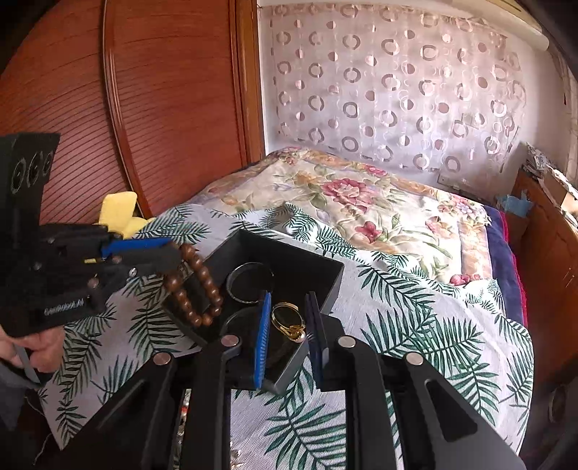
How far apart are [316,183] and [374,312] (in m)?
0.93

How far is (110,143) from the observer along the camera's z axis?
0.58 metres

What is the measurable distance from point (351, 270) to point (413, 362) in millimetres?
216

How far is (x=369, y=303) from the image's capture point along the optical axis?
0.773 ft

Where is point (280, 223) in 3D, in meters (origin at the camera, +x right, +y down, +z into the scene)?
(-0.025, -0.069, 0.777)

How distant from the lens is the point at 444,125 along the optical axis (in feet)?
4.14

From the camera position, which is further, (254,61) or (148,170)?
(254,61)

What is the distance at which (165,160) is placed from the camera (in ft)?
2.74

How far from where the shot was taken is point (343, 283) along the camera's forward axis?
0.26 m

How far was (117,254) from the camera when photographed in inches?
4.47

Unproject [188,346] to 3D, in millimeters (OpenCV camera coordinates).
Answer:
(-107, 111, 204)

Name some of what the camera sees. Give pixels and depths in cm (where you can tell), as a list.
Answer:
- bedspread (415, 325): 20.6 cm
- gold ring (289, 319)
- wooden headboard (143, 107): 62.5 cm
- black open box (326, 279): 21.9 cm

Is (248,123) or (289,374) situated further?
(248,123)

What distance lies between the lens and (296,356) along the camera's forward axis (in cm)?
15.0

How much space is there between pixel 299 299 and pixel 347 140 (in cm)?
194.2

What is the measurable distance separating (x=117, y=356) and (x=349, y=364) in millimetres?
270

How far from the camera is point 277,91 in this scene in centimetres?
179.4

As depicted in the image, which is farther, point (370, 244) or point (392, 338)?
point (370, 244)
